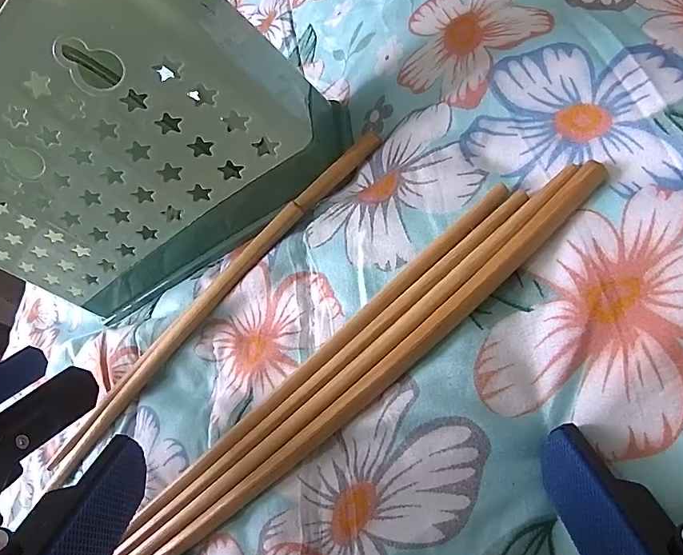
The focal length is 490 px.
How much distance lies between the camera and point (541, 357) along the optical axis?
0.362 feet

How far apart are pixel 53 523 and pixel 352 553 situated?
7.8 cm

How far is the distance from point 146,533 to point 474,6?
24.2 centimetres

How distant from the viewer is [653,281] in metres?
0.10

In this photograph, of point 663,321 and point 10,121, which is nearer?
point 663,321

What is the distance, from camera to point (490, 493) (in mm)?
102

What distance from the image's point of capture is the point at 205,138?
0.17m

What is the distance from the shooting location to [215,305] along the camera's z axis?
7.57 inches

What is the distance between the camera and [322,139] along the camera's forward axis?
18.7cm

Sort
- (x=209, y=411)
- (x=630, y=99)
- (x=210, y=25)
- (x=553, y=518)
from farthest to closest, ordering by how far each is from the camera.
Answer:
(x=209, y=411)
(x=210, y=25)
(x=630, y=99)
(x=553, y=518)

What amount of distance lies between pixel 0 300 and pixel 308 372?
1.04 metres

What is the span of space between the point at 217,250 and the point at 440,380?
132 millimetres

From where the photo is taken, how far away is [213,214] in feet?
0.68

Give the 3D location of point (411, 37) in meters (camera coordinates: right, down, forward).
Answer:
(0.029, -0.101, 0.188)

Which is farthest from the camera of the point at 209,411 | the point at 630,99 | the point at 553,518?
the point at 209,411

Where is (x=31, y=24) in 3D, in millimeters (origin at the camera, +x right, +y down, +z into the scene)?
(-98, -82, 119)

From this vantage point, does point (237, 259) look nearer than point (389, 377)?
No

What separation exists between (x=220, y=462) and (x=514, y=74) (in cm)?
16.2

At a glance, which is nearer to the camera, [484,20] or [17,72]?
[17,72]

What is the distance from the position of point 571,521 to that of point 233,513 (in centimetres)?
10.6

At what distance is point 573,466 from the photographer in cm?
8.6

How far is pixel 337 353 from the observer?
14.7 cm

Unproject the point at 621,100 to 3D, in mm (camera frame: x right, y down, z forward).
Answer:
(79, -51, 117)
